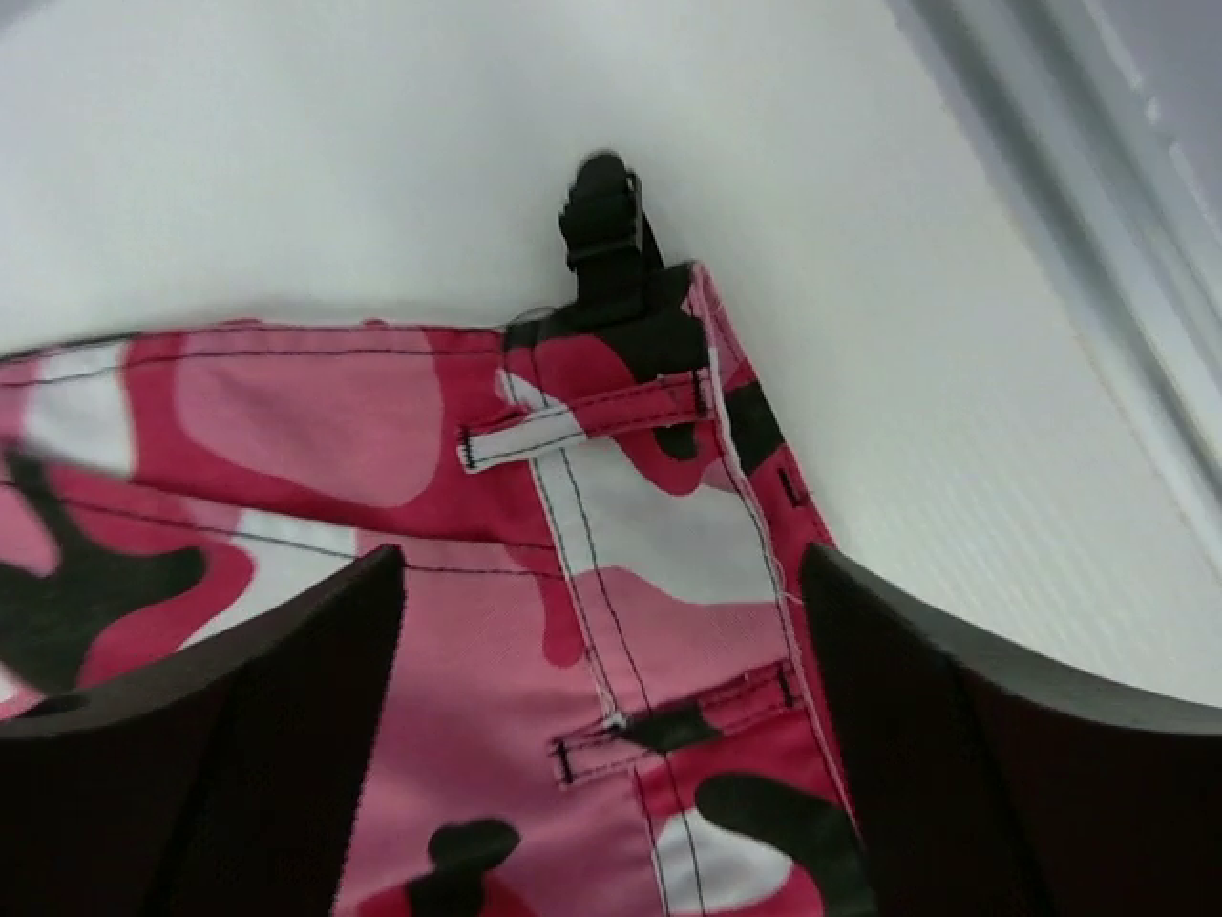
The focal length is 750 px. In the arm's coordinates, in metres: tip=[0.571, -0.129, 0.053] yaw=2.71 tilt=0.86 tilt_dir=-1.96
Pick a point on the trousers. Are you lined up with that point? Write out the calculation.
Trousers: at (631, 575)
Where the gripper would land if lowered vertically: (603, 552)
Offset right in the picture ≈ 0.006 m
Offset up in the picture ≈ -0.006 m
Picture right, in the arm's axes = (cos(yaw), sin(yaw)) = (cos(2.71), sin(2.71)) = (-0.908, 0.418)
Picture up, in the arm's axes = (-sin(yaw), cos(yaw)) = (-0.418, -0.908)
Move = offset right · picture right + offset up · picture up = 0.006 · (-0.908, 0.418) + (-0.006) · (-0.418, -0.908) = (-0.003, 0.008) m
Goal = tip + move = (0.571, -0.129) + (-0.003, 0.008) = (0.568, -0.121) m
Distance to move = √((-0.003)² + 0.008²) = 0.009 m
Lined up (within 0.02 m)? 0.009 < 0.02, so yes
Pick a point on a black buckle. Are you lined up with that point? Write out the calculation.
Black buckle: at (610, 220)
Where the gripper would land if lowered vertically: (603, 552)
Offset right in the picture ≈ 0.003 m
Offset up in the picture ≈ 0.073 m
Picture right, in the arm's axes = (cos(yaw), sin(yaw)) = (cos(2.71), sin(2.71)) = (-0.908, 0.418)
Picture up, in the arm's axes = (-sin(yaw), cos(yaw)) = (-0.418, -0.908)
Move = offset right · picture right + offset up · picture up = 0.003 · (-0.908, 0.418) + 0.073 · (-0.418, -0.908) = (-0.033, -0.065) m
Goal = tip + move = (0.571, -0.129) + (-0.033, -0.065) = (0.538, -0.194) m
Distance to move = √((-0.033)² + (-0.065)²) = 0.073 m
Lined up (within 0.02 m)? 0.073 ≥ 0.02, so no
